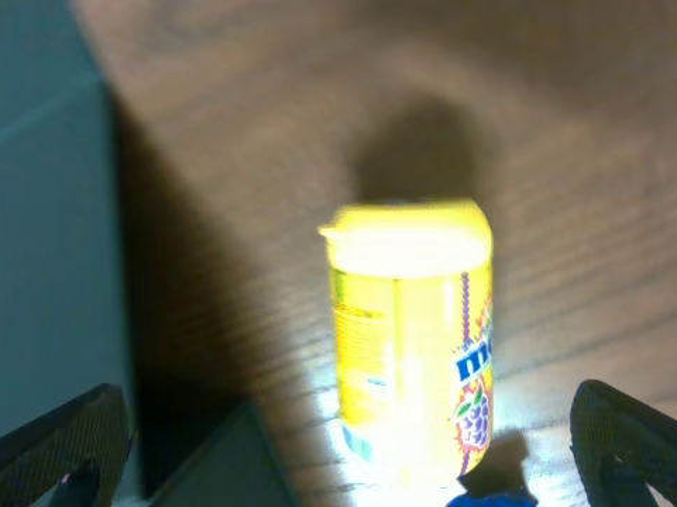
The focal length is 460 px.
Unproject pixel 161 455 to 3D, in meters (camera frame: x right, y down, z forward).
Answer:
(-0.072, 0.082, 0.186)

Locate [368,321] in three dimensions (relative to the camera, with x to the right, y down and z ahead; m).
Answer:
(0.010, 0.022, 0.146)

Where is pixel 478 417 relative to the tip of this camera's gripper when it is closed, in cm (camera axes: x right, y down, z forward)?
(4.6, 2.1, 5.8)

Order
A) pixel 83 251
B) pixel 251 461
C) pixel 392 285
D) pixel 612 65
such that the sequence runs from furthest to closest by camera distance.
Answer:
pixel 251 461 > pixel 83 251 > pixel 612 65 > pixel 392 285

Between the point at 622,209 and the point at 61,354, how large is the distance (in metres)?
0.223

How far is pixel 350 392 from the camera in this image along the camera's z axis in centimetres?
15.8

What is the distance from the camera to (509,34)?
0.172m

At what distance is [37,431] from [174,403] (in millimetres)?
174

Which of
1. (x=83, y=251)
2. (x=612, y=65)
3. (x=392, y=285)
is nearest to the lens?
(x=392, y=285)

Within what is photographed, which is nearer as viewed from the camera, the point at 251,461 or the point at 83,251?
the point at 83,251

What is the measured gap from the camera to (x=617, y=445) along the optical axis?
0.076 metres

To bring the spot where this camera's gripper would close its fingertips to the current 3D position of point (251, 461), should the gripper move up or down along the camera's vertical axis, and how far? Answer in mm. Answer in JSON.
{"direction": "down", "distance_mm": 61}

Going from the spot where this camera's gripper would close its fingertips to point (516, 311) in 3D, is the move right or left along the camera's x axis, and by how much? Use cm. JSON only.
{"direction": "right", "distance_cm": 7.3}

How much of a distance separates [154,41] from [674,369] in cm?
26.1

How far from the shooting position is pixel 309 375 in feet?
0.708

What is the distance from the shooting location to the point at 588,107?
0.170m

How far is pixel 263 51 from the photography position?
0.641 ft

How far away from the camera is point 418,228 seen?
0.460ft

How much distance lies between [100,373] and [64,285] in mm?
45

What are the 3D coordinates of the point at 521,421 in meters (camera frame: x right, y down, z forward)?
(0.079, 0.073, 0.196)

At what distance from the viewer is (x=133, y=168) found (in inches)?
8.64

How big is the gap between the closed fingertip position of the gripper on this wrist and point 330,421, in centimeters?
13.1

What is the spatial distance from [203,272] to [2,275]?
8.7cm

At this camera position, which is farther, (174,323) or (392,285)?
(174,323)

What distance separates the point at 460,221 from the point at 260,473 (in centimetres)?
15.1

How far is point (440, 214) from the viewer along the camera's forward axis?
0.474 feet

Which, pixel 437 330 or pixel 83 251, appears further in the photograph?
pixel 83 251
